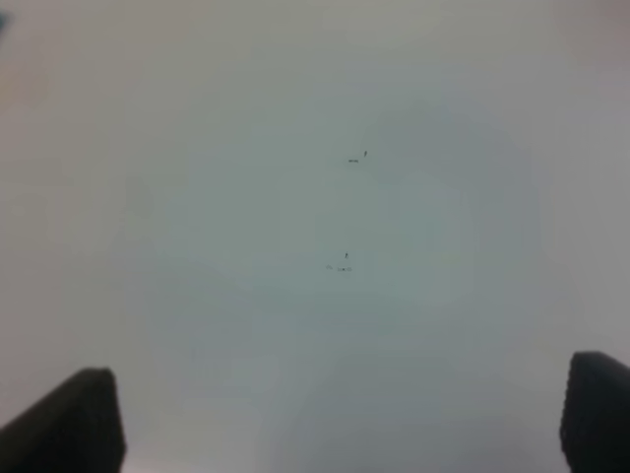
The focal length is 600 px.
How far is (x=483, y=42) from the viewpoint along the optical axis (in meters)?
0.49

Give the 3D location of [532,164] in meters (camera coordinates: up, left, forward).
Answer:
(0.053, -0.156, 0.440)

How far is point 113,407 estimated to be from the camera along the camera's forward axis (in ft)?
0.39

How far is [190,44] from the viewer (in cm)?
46.7

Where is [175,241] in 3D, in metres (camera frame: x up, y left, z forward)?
(-0.003, 0.092, 0.392)

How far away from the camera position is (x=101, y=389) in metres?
0.11

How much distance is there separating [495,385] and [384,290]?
0.288 feet

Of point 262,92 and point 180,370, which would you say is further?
point 262,92

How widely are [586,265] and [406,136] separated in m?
0.15

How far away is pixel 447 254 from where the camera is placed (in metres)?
0.40

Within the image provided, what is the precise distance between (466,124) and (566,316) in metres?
0.16

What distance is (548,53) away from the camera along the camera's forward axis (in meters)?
0.49

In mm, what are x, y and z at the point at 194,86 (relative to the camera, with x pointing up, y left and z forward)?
(113, 92, 450)

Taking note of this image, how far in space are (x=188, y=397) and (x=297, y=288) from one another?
9.3 cm

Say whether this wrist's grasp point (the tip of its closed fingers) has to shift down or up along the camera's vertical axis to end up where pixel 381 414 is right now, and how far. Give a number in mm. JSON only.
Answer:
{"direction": "down", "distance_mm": 73}

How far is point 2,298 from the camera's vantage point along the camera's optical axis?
0.37 m

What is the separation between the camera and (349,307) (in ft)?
1.25

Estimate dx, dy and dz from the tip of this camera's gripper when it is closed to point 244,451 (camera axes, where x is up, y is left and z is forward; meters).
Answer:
(-0.090, 0.043, 0.218)

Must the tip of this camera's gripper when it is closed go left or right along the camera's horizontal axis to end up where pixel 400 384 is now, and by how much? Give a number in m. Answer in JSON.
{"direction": "right", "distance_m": 0.047}

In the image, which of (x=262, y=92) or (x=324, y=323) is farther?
(x=262, y=92)

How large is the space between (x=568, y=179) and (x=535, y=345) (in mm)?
131

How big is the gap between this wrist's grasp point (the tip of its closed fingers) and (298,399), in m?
0.24

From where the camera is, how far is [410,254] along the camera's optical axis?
40.0 cm

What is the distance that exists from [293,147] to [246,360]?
0.518 ft
